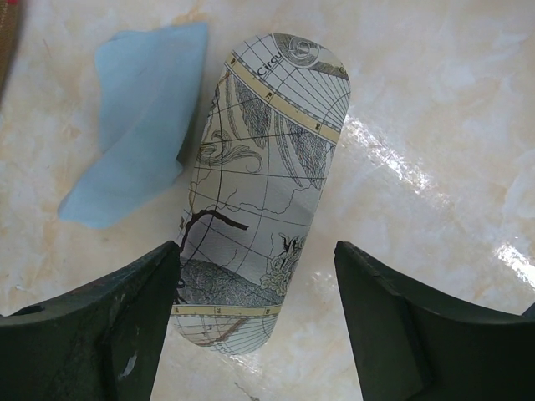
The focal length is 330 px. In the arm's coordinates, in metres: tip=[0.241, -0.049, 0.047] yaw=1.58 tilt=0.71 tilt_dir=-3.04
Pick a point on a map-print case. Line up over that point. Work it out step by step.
Map-print case: pixel (281, 100)
Spot straight below the gripper: (259, 247)
Error right in the image ≈ 0.010 m
Error up in the image ≈ 0.064 m
Image right, in the arm's axes = (cos(yaw), sin(yaw)) = (cos(1.58), sin(1.58)) = (-0.009, 1.000)
Image up, in the arm's axes = (-sin(yaw), cos(yaw)) = (-1.000, -0.009)
Move = error right * image right + error up * image up = 0.010 * (-0.009, 1.000) + 0.064 * (-1.000, -0.009) = (-0.064, 0.009) m
Goal = tip + move = (0.241, -0.049) + (-0.064, 0.009) = (0.177, -0.040) m
Length of the move = sqrt((-0.064)^2 + 0.009^2) = 0.065 m
Already lined up (within 0.02 m)? 0.065 >= 0.02, so no
